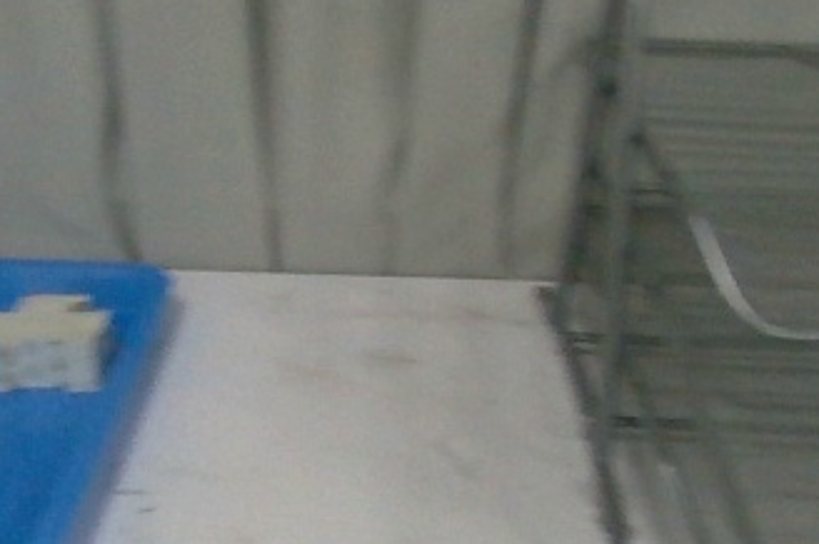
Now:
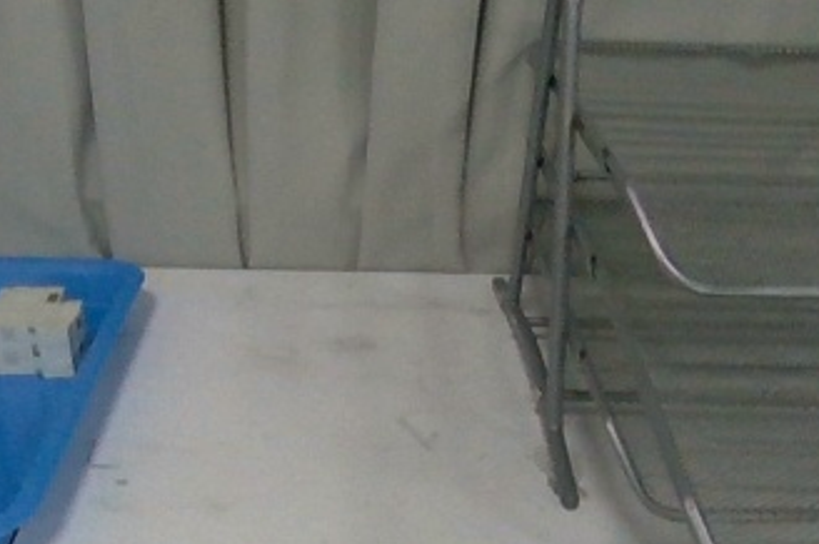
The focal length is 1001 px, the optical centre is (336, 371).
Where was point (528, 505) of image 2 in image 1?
[574, 543]
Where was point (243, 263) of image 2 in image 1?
[276, 267]
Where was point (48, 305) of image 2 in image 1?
[73, 315]
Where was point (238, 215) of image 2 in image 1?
[271, 220]
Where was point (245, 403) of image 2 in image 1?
[277, 423]
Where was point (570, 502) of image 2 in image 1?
[619, 542]
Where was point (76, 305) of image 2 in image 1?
[101, 315]
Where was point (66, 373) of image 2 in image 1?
[90, 387]
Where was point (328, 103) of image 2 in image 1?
[367, 105]
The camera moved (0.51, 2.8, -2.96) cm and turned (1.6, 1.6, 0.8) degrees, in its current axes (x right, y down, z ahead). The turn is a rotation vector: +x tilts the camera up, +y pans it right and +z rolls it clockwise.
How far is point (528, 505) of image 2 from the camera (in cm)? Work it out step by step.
In image 1: (574, 543)
Lens distortion: small
With the camera's turn undone = (574, 543) rotated by (-1.6, -1.6, -0.8) degrees = (548, 568)
Shift in y = 568 - 505 = 63 px
Pixels from centre = 568 - 371 = 197 px
Depth = (focal length * move down - pixels from centre * move ahead) / shift = (1001 * 2.8 - 197 * (-2.96)) / 63 = (2802.8 - (-583.12)) / 63 = 3385.92 / 63 = 53.7 cm
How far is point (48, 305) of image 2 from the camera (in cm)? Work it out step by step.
In image 1: (73, 315)
Lens distortion: small
With the camera's turn undone = (73, 315) rotated by (-1.6, -1.6, -0.8) degrees = (43, 347)
Shift in y = 347 - 305 = 42 px
Pixels from centre = 347 - 371 = -24 px
Depth = (focal length * move down - pixels from centre * move ahead) / shift = (1001 * 2.8 - (-24) * (-2.96)) / 42 = (2802.8 - 71.04) / 42 = 2731.76 / 42 = 65.0 cm
